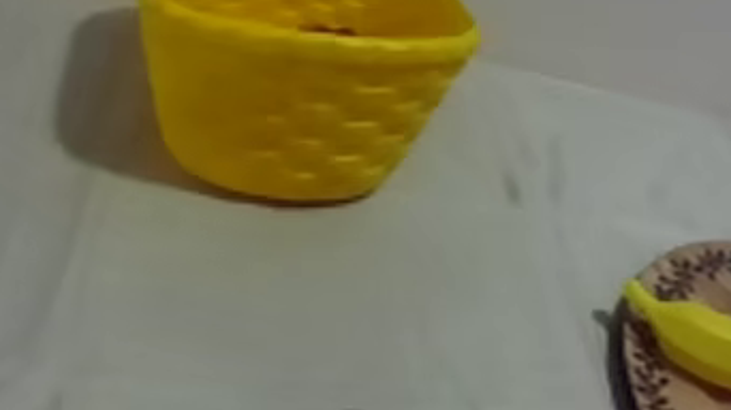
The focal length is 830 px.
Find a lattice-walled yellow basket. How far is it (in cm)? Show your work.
Pixel: (308, 88)
Opposite edges: (143, 28), (449, 79)
Apparent span = sqrt((449 - 143)^2 + (79 - 28)^2) = 310 px
True span: about 16.6 cm
Distance = focal length * true span / apparent span = 830 * 16.6 / 310 = 44.4 cm
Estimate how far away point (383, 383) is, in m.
0.389
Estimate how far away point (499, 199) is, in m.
0.528
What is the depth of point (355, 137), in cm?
44.7
